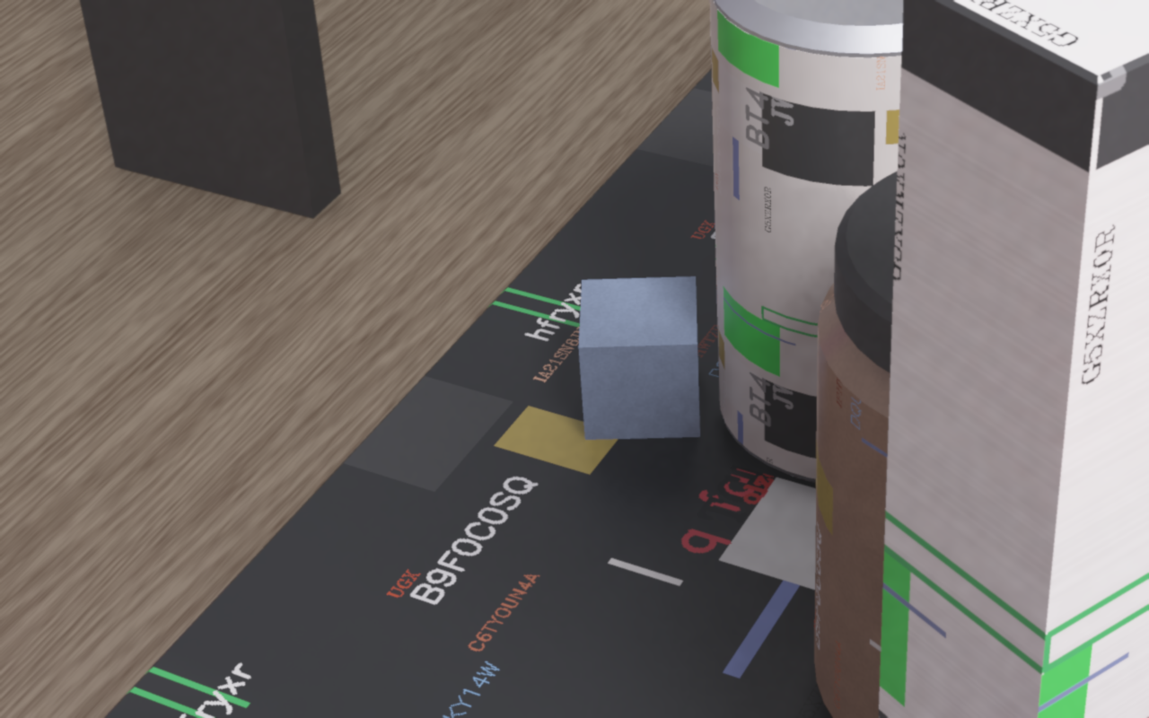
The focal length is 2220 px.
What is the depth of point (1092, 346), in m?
0.296
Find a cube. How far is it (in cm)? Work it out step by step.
Pixel: (639, 358)
Opposite edges: (636, 278), (641, 437)
Size in pixels = sqrt((641 - 636)^2 + (437 - 278)^2) = 159 px
Real size ≈ 3.9 cm
Depth = focal length * real size / size in pixels = 2220 * 3.9 / 159 = 54.5 cm
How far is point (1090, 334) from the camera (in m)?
0.294
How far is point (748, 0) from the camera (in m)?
0.460
